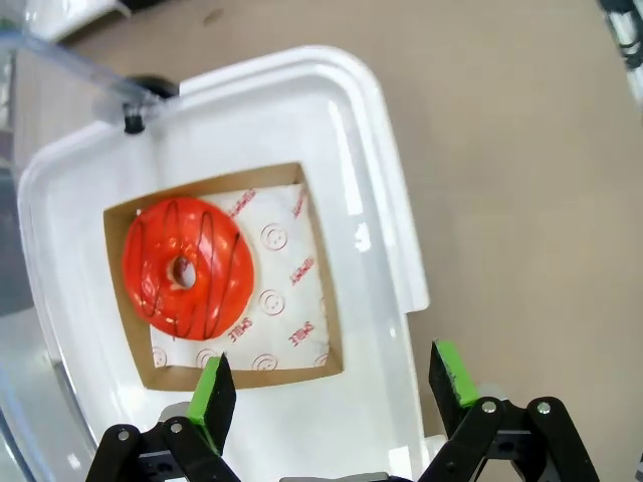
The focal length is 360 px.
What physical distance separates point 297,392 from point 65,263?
22.1 centimetres

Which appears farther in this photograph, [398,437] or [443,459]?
[398,437]

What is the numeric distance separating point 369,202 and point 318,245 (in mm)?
42

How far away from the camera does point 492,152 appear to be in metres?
0.233

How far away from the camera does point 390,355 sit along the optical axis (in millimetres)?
236

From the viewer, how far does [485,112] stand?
23.1cm

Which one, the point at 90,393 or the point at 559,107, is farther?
the point at 90,393

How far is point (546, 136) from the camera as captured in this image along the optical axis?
22.9cm

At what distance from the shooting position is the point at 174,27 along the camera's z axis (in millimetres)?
241

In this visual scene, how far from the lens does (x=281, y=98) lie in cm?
23.0

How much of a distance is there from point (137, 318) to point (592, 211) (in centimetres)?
35.3

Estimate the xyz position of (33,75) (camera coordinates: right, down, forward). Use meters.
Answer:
(-0.275, -0.163, 0.241)

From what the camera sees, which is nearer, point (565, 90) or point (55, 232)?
point (565, 90)

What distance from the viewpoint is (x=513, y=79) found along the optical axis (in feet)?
0.748

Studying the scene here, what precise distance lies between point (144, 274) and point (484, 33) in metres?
0.301

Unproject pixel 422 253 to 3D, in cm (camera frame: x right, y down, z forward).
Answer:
(6.9, 0.6, 24.0)

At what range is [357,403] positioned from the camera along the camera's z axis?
0.243m
